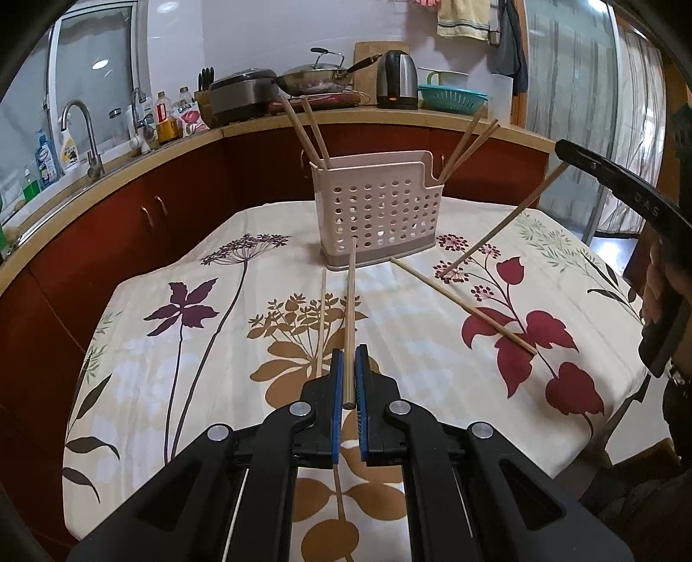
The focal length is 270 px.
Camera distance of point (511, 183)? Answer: approximately 645 millimeters
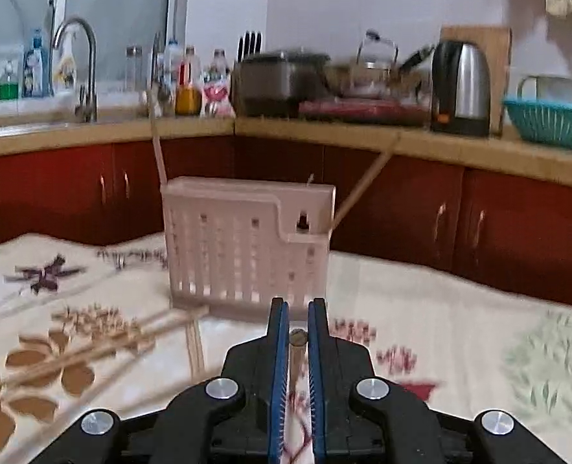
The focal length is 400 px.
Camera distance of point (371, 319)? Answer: approximately 456 millimeters
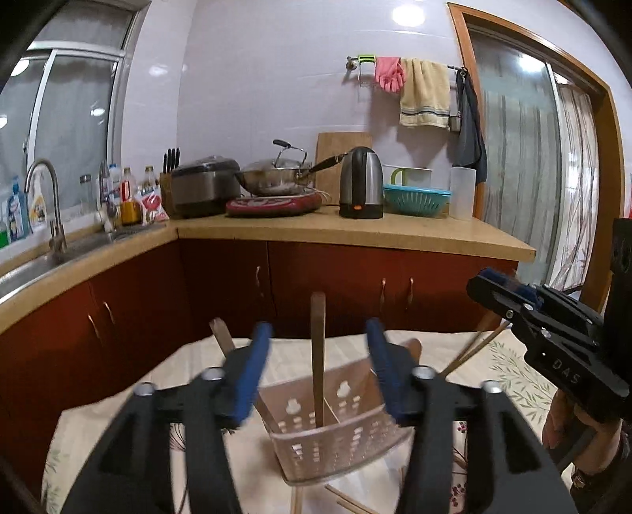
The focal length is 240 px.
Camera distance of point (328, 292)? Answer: approximately 676 millimeters
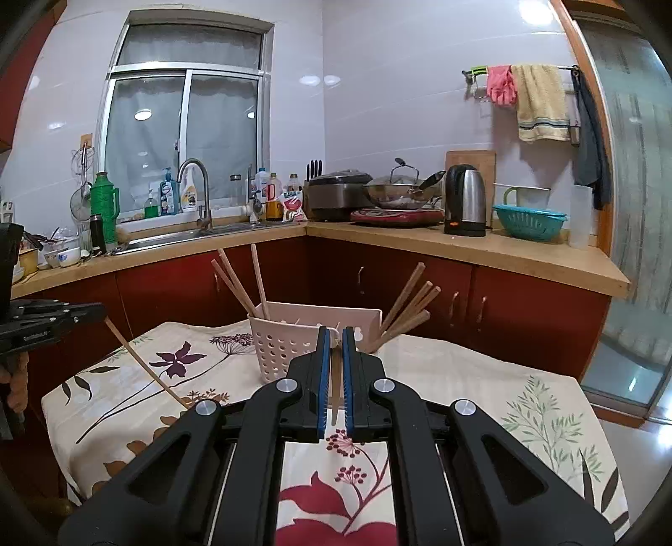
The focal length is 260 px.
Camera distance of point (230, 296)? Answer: approximately 925 millimeters
